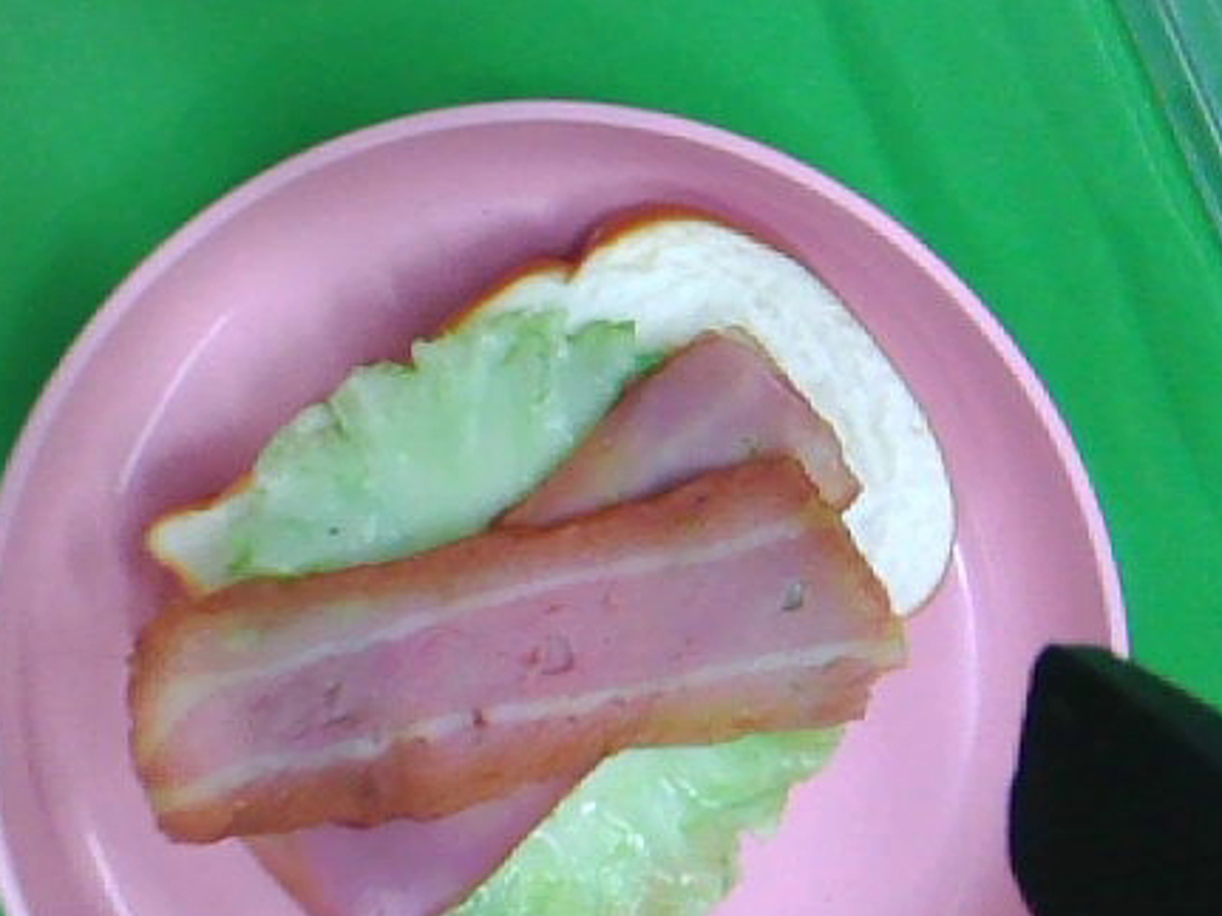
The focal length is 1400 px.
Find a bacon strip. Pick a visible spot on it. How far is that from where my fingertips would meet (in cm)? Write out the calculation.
Where the fingertips would meet: at (452, 753), depth ~ 12.1 cm
Bacon strip: at (715, 611), depth ~ 25.2 cm
Ahead = object depth - fingertip depth = 25.2 - 12.1 = 13.1 cm
Right of the fingertips ~ 4.7 cm
Down from the fingertips ~ 0.9 cm
Total distance = sqrt(ahead**2 + right**2 + down**2) = sqrt(13.1**2 + 4.7**2 + 0.9**2) = 13.9 cm
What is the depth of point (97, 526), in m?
0.26
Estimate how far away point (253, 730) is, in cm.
24.2
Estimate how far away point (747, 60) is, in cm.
29.5
